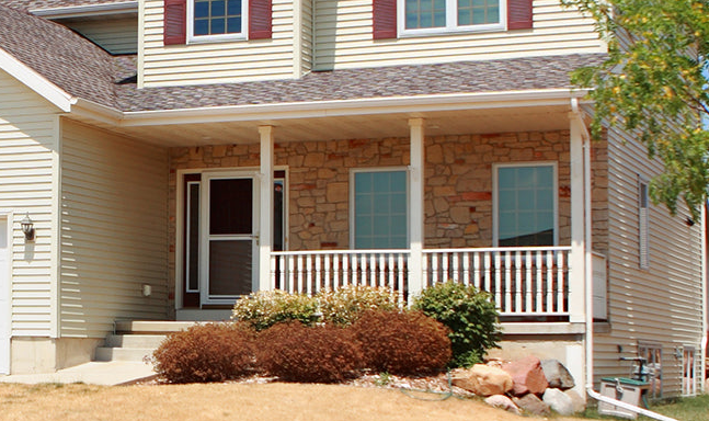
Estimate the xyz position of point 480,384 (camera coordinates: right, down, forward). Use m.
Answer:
(1.53, 2.11, 14.95)

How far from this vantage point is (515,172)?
59.8 feet

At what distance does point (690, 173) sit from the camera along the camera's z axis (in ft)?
23.4

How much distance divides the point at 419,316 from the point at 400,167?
3.62m

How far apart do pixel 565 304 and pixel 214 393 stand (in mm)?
5902

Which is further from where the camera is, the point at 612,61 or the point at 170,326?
the point at 170,326

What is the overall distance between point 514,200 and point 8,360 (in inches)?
300

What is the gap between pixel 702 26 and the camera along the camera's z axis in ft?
22.9

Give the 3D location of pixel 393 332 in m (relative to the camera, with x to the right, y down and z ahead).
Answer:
(0.49, 1.52, 15.36)

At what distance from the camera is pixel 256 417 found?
12865 mm

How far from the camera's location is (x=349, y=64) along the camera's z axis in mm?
19337

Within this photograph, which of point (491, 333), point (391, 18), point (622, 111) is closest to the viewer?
point (622, 111)

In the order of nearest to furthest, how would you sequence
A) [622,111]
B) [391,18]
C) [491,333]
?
[622,111] → [491,333] → [391,18]

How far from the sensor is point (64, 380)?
53.2 ft

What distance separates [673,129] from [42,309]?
11.8 meters

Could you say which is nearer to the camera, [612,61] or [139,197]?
[612,61]

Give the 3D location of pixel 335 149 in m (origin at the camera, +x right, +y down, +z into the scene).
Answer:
(-0.29, -0.94, 19.13)

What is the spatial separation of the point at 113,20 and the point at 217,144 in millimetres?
3881

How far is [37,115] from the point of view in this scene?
57.9ft

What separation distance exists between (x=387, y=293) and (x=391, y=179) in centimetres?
276

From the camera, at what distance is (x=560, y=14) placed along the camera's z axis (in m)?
18.4

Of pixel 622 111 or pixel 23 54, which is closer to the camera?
pixel 622 111

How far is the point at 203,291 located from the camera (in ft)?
64.6
